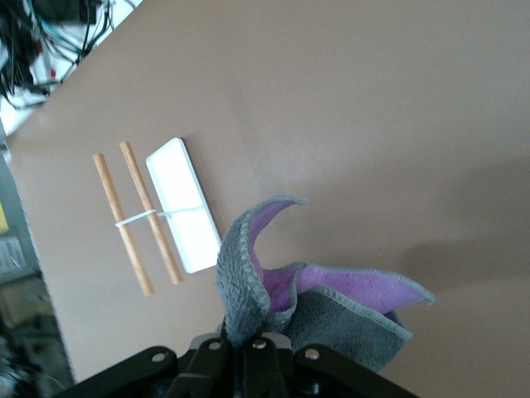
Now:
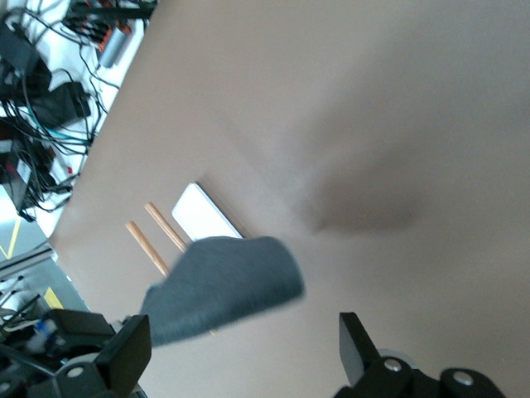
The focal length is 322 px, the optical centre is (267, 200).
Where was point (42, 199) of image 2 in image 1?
[12, 92]
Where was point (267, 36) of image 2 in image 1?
[308, 19]
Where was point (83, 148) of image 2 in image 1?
[74, 56]
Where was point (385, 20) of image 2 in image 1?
[431, 52]
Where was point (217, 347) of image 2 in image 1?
[145, 305]
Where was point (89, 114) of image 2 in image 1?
[94, 22]
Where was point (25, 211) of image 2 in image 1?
out of view
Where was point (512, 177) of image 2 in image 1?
[486, 251]
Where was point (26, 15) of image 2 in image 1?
out of view
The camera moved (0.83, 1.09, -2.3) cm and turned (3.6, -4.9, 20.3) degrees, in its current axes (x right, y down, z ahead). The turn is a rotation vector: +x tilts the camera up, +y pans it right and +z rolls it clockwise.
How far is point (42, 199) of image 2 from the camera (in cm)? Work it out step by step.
Same point in image 1: (12, 92)
Lens distortion: small
With the camera's turn undone = (12, 92) rotated by (-3.6, 4.9, -20.3) degrees = (40, 203)
Shift in y = 203 - 199 = 4 px, too small to triangulate
Estimated depth: about 93.5 cm
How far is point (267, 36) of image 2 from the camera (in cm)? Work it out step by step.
Same point in image 1: (308, 19)
Lens distortion: small
With the camera's turn undone = (308, 19) rotated by (-3.6, 4.9, -20.3) degrees = (273, 36)
Shift in x = 273 - 267 = 6 px, too small to triangulate
Estimated depth: about 46.3 cm
